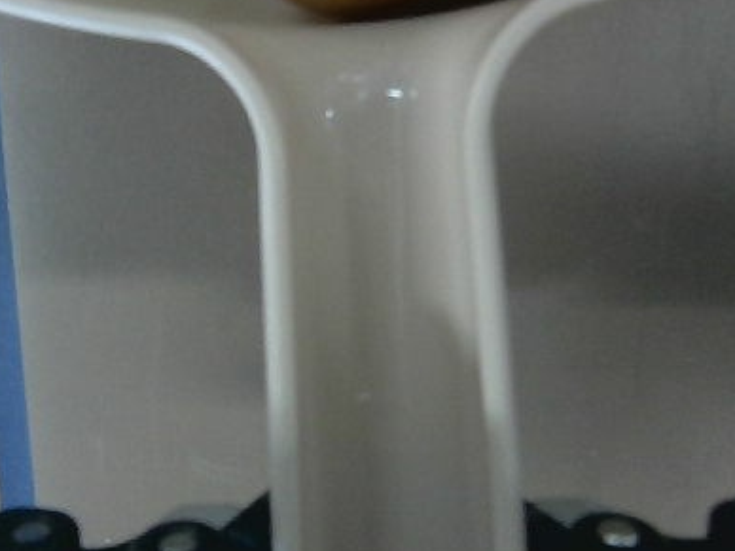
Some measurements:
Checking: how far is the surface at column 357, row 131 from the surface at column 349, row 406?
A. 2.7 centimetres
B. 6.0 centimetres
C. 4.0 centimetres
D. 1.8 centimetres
C
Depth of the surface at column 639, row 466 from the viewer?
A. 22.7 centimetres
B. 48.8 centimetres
A
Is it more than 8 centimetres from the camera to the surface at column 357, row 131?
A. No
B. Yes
B
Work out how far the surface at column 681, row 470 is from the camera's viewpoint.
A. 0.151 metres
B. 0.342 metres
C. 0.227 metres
C
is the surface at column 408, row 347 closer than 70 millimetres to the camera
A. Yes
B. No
B
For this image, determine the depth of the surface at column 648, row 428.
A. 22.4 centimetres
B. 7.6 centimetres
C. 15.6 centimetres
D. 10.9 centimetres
A
